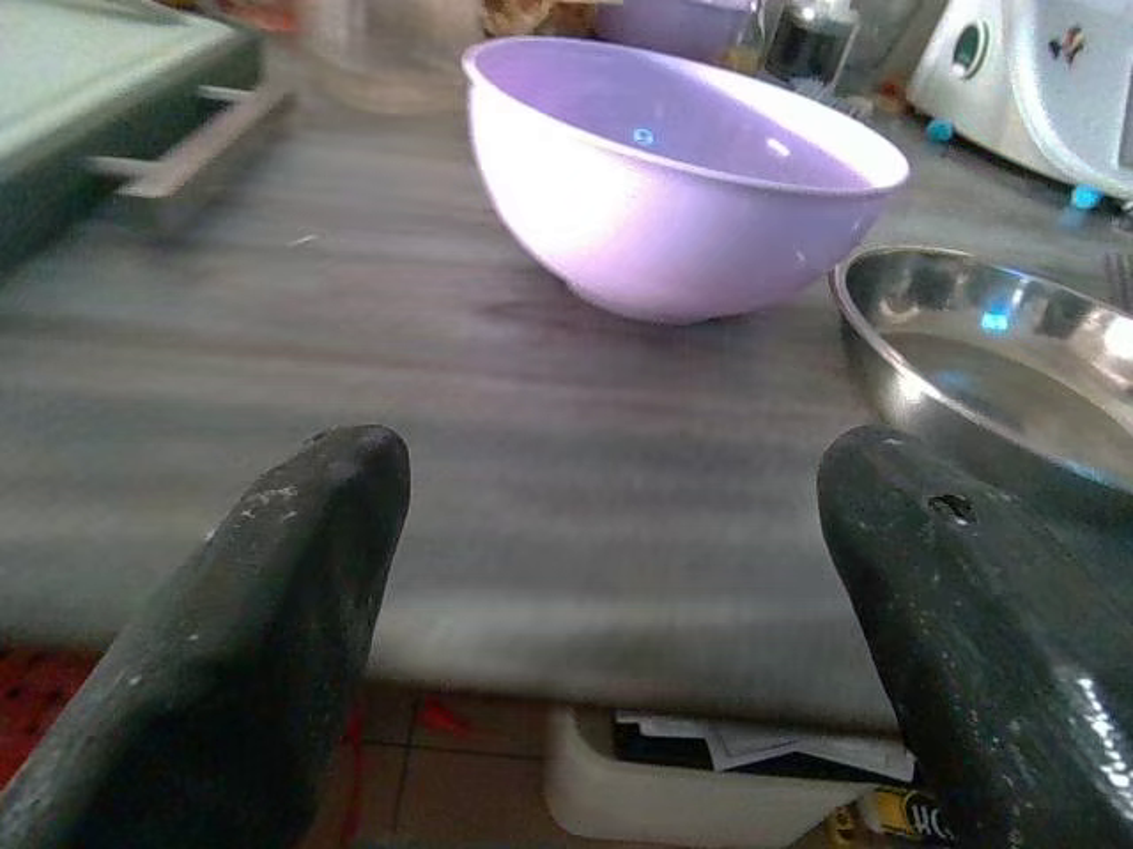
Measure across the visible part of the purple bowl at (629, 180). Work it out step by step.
True size ≈ 12.0 cm
Endpoints: (470, 138), (858, 241)
Size in the image = √((858 − 470)² + (241 − 138)²) = 401 px
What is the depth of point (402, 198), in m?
0.274
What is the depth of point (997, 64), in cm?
49.7
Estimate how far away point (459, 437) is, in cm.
17.5
